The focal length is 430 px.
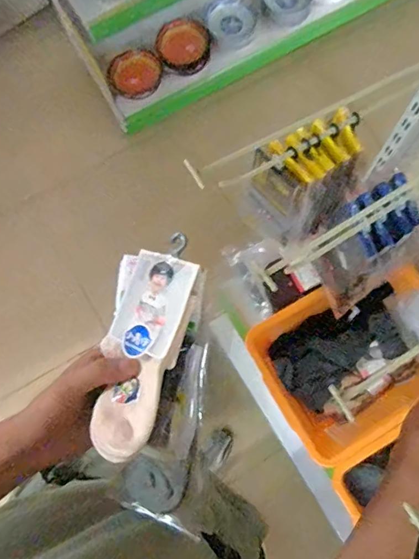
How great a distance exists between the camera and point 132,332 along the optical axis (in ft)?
1.152

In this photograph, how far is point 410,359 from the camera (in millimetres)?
820

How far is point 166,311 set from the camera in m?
0.340

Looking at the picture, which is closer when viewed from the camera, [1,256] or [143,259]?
[143,259]

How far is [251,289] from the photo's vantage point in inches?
35.83

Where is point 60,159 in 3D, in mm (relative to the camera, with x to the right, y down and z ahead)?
(-552, -444, 1655)

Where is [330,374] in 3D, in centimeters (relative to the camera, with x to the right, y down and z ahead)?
(24.3, 19.1, 84.2)

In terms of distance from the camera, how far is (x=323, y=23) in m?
1.538

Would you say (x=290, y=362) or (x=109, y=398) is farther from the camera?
(x=290, y=362)

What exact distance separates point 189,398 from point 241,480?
3.548 feet

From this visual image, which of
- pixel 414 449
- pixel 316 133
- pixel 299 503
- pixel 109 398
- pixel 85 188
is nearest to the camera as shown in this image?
pixel 109 398

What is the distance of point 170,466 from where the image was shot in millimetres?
349

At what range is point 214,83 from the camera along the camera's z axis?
1.551 metres

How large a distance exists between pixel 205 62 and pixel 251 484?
141.5 cm

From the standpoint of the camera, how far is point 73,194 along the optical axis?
169.4 cm

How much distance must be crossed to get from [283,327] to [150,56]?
1.165 metres

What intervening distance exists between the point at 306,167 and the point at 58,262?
1540 mm

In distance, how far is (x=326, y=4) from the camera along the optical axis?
1.514 meters

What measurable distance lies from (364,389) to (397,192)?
1.729 ft

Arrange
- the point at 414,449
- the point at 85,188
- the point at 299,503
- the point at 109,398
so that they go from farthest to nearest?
the point at 85,188 > the point at 299,503 > the point at 414,449 > the point at 109,398

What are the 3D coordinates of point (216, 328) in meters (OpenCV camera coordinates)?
(0.021, 0.129, 1.115)

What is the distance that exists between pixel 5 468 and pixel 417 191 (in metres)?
0.740

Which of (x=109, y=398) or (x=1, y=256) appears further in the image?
(x=1, y=256)
